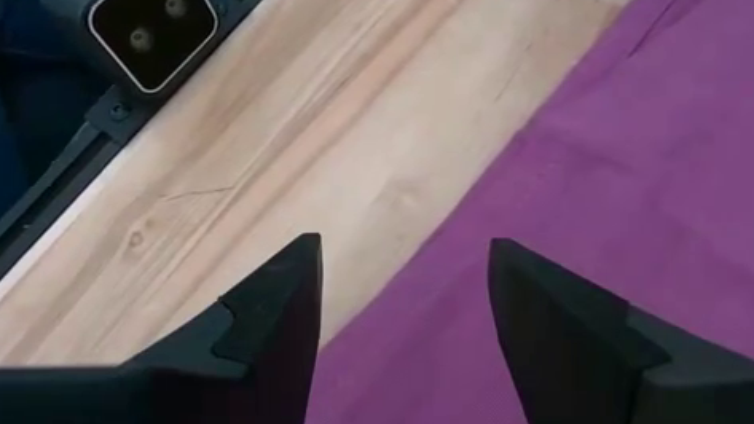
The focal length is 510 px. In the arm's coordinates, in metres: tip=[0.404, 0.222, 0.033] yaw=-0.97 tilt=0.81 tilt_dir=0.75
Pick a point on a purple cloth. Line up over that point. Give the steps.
Purple cloth: pixel (678, 180)
Where the gripper would land: (421, 304)
Offset right in the picture ≈ 0.083 m
Offset up in the picture ≈ 0.038 m
Picture right, in the arm's axes = (cos(yaw), sin(yaw)) = (cos(-0.97), sin(-0.97)) = (0.565, -0.825)
Picture up, in the arm's axes = (-sin(yaw), cos(yaw)) = (0.825, 0.565)
Move = offset right × picture right + offset up × picture up = 0.083 × (0.565, -0.825) + 0.038 × (0.825, 0.565) = (0.078, -0.047) m
Target = tip + move = (0.404, 0.222) + (0.078, -0.047) = (0.482, 0.175) m
Length of the move = √(0.078² + (-0.047)²) = 0.091 m
Lined up before the move (within 0.02 m)? 0.091 ≥ 0.02, so no
